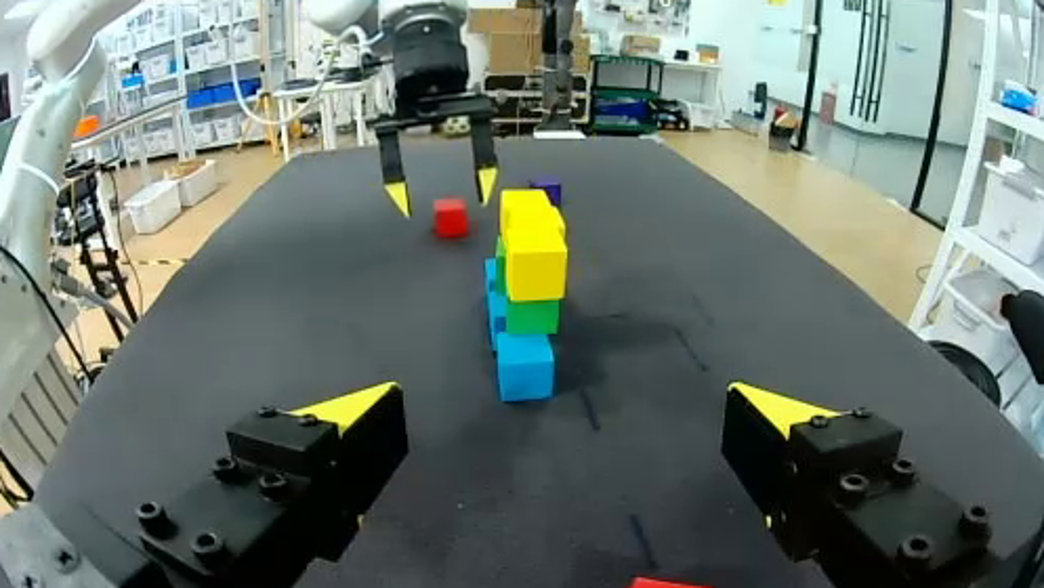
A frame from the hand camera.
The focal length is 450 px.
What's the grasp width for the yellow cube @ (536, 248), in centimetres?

It measures about 3.0 cm.

